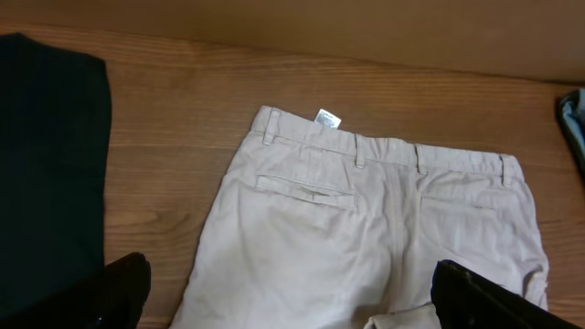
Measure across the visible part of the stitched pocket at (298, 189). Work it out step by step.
Actual size: about 14.4 cm
Edges: (257, 181), (354, 202)
Size in pixels = sqrt((354 - 257)^2 + (202 - 181)^2) = 99 px
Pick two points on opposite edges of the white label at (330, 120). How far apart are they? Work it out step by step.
Actual size: about 3.7 cm
Edges: (317, 114), (338, 125)
Size in pixels = sqrt((338 - 317)^2 + (125 - 114)^2) = 24 px
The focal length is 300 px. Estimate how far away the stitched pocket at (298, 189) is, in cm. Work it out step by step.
Distance = focal length * actual size / size in pixels = 300 * 14.4 / 99 = 43.6 cm
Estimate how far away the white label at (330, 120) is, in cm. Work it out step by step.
Distance = focal length * actual size / size in pixels = 300 * 3.7 / 24 = 46.2 cm
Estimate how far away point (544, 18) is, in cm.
38.1
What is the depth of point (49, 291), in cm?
32.4
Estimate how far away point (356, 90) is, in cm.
47.9
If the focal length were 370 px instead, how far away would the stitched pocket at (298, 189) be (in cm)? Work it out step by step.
Distance = focal length * actual size / size in pixels = 370 * 14.4 / 99 = 53.8 cm
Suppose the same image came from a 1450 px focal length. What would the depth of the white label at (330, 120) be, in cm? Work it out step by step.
Distance = focal length * actual size / size in pixels = 1450 * 3.7 / 24 = 223.5 cm
